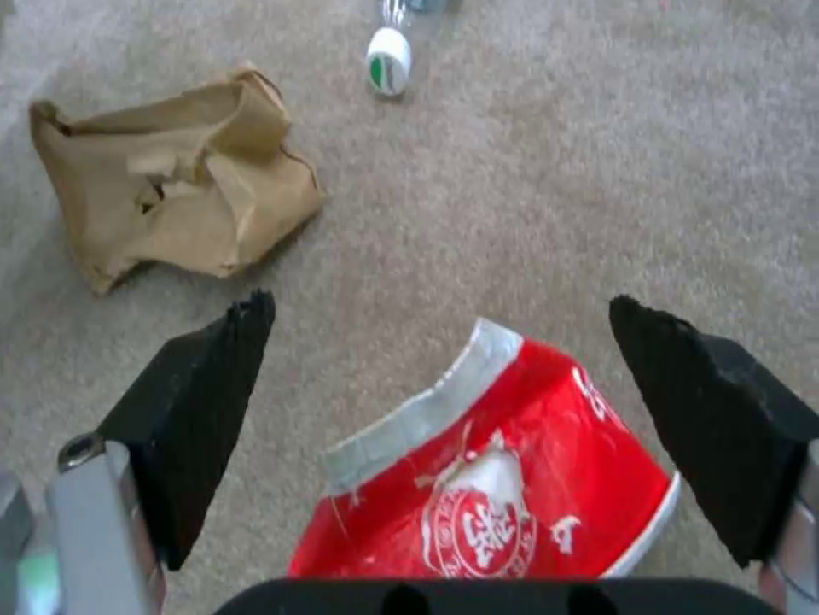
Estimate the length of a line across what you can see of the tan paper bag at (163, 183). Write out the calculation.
True size ≈ 14.7 cm
Opposite edges: (59, 200), (307, 162)
Size in the image = sqrt((307 - 59)^2 + (200 - 162)^2) = 251 px
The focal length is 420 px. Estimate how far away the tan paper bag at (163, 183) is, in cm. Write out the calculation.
Depth = focal length * true size / size in the image = 420 * 14.7 / 251 = 24.6 cm
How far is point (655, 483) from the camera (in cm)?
16.9
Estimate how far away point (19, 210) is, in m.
0.31
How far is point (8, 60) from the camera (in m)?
0.39
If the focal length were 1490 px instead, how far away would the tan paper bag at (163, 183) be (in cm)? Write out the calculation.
Depth = focal length * true size / size in the image = 1490 * 14.7 / 251 = 87.3 cm
